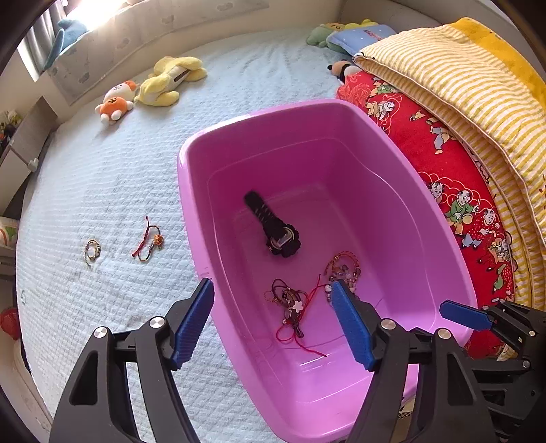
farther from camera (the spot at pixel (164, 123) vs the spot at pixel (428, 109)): The spot at pixel (164, 123)
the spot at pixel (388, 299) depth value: 31.2 centimetres
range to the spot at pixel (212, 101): 51.4 centimetres
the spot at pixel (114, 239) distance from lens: 36.7 centimetres
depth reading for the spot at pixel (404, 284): 26.6 centimetres
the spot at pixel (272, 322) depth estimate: 31.4 centimetres
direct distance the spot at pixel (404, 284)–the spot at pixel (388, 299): 6.0 centimetres
